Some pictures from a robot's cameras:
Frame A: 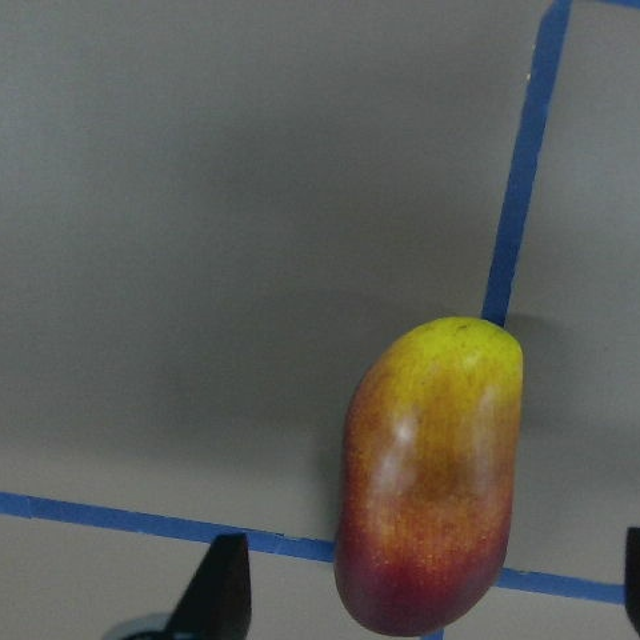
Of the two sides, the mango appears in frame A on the right.
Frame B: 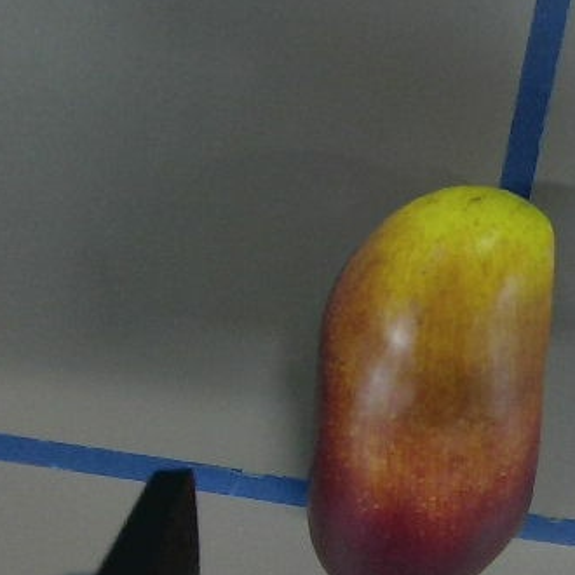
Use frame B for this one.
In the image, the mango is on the right.
